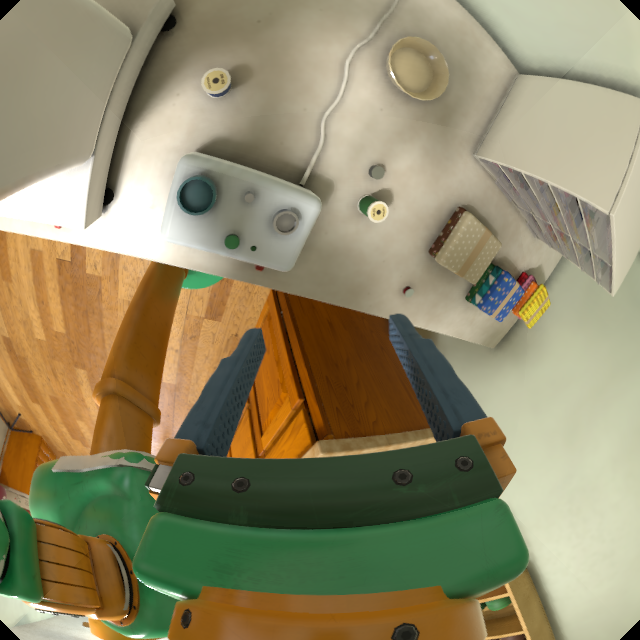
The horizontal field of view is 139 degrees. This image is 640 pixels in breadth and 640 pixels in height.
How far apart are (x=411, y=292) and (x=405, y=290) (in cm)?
1.4

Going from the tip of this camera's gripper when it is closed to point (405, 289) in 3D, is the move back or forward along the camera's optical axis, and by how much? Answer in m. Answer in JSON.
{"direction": "forward", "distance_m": 0.324}

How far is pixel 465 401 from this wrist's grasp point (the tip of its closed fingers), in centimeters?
10.2

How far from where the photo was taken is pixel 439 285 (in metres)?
0.52

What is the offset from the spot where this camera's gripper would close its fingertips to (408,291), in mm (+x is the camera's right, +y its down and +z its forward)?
(167, -63, 321)

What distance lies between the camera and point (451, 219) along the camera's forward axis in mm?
408

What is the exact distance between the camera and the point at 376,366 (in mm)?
956

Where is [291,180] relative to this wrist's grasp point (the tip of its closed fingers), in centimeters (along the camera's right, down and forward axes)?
(-4.2, -19.3, 14.8)

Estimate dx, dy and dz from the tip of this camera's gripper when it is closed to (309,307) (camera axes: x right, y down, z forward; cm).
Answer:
(-4.7, -5.9, 90.7)

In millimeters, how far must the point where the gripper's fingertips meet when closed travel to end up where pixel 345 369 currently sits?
713

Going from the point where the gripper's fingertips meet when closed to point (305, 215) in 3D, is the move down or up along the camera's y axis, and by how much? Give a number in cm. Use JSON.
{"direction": "up", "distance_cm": 13.1}

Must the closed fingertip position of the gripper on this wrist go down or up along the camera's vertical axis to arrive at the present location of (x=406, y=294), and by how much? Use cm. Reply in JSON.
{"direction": "up", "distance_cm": 5.8}

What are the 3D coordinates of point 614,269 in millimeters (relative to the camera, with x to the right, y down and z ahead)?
(488, -84, 234)

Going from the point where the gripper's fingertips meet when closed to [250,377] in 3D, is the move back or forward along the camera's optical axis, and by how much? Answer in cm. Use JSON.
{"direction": "back", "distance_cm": 3.3}

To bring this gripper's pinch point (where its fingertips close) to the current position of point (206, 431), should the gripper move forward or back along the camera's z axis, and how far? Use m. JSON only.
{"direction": "back", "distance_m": 0.085}

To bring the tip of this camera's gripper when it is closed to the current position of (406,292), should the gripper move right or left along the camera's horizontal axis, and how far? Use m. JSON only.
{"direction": "right", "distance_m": 0.163}

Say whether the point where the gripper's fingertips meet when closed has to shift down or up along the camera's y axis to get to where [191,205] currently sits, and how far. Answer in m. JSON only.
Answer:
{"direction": "up", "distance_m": 0.132}

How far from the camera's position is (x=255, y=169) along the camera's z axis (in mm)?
293

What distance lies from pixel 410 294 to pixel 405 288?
16 millimetres
